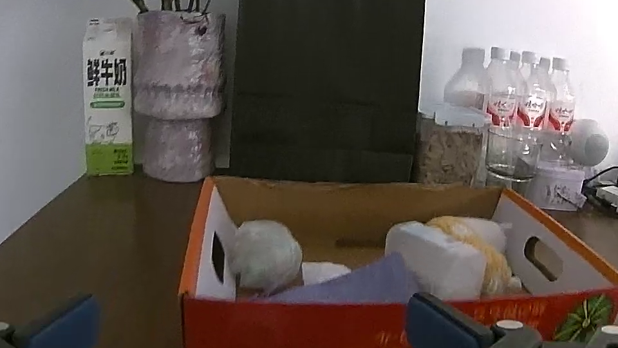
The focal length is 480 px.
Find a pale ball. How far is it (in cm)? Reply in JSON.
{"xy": [264, 253], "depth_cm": 38.5}
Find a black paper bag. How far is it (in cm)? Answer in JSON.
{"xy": [325, 69], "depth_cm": 62.3}
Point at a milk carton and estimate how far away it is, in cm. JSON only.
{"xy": [109, 108], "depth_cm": 67.2}
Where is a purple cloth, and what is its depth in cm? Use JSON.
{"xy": [354, 285], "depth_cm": 37.3}
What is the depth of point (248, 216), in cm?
49.0
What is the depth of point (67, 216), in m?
0.545
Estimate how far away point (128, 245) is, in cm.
48.5
